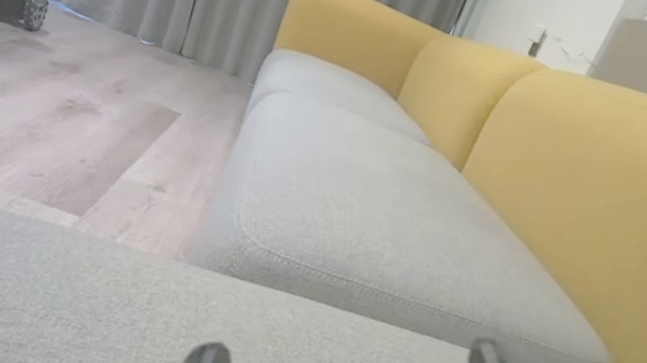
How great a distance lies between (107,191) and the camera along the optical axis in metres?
1.532

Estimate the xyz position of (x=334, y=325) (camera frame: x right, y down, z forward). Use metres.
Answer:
(0.008, 0.113, 0.470)

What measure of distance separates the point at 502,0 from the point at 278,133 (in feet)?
7.658

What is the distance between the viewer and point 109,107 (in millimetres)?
2245

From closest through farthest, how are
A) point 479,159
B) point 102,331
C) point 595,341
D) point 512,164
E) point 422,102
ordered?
point 102,331, point 595,341, point 512,164, point 479,159, point 422,102

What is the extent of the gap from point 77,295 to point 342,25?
2729mm

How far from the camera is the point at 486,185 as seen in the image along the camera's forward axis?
156.4cm

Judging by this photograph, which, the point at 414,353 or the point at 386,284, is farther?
the point at 386,284

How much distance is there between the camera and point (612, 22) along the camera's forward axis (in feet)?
6.419

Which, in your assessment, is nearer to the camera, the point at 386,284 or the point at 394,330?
the point at 394,330

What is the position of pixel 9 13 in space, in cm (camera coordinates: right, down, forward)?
(-135.3, -71.4, 282.7)

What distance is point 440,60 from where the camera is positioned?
2487 mm

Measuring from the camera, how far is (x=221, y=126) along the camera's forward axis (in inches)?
102.73

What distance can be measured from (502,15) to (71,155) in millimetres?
2186

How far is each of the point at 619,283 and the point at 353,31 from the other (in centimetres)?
227.6

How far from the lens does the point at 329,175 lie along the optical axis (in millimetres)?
949

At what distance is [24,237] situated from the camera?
1.475ft

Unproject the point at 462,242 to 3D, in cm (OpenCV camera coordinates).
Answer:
(20.3, 8.8, 87.8)

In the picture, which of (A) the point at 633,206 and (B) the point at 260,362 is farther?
(A) the point at 633,206

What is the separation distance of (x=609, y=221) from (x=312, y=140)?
21.11 inches

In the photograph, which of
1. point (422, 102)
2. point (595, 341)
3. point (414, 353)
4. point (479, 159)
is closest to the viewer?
point (414, 353)

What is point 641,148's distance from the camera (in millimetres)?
1009

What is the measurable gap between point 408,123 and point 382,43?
106.1 cm
